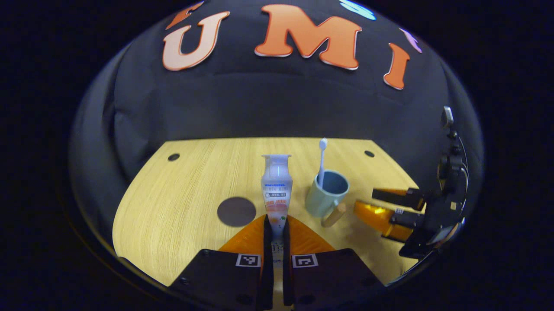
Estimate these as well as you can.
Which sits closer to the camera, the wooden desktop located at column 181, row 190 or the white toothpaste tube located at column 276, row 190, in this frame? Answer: The white toothpaste tube
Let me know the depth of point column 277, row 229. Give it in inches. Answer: 4.2 in
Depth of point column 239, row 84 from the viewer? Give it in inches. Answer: 17.4 in
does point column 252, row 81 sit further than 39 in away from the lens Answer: Nope
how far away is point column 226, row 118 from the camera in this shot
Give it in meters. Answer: 0.533 m
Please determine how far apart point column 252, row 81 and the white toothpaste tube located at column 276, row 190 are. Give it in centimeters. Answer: 49.8 cm
